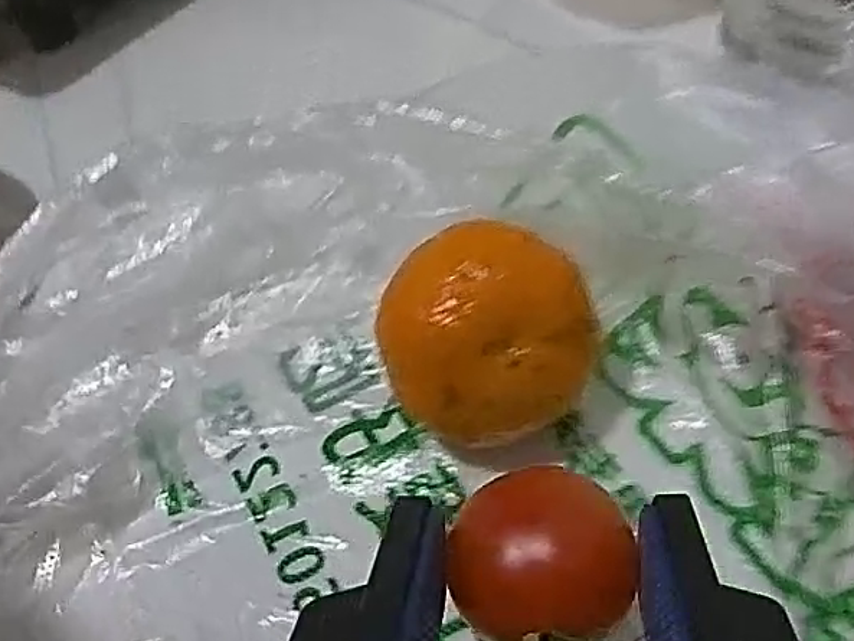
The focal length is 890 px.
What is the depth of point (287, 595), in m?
0.164
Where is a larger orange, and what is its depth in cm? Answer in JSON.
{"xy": [483, 323], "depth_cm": 16.4}
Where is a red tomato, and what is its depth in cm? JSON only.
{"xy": [539, 543], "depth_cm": 11.4}
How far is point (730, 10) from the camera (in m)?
0.239
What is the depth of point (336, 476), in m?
0.185
